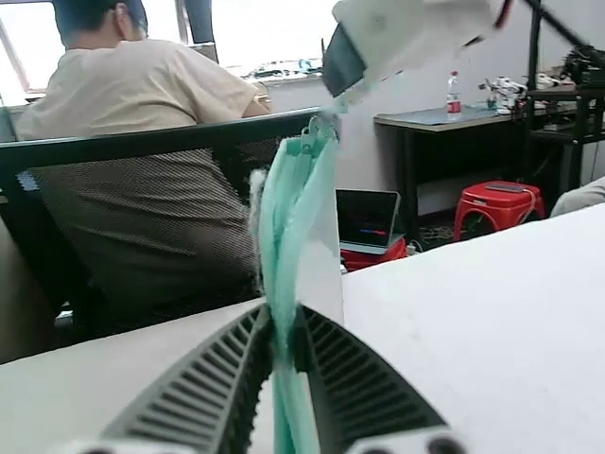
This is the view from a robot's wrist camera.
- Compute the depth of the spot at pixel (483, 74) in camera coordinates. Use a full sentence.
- The distance between the lens and the spot at pixel (483, 74) is 2.58 m.
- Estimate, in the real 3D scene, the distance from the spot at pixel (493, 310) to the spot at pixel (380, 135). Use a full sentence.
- Going straight from the spot at pixel (493, 310) to the spot at pixel (380, 135) covers 2.26 m.
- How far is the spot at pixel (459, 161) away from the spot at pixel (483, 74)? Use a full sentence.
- The spot at pixel (459, 161) and the spot at pixel (483, 74) sit about 0.61 m from each other.
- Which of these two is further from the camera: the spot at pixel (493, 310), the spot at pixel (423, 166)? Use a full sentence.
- Of the spot at pixel (493, 310) and the spot at pixel (423, 166), the one farther from the camera is the spot at pixel (423, 166).
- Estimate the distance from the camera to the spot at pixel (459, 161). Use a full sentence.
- The camera depth at the spot at pixel (459, 161) is 2.39 m.
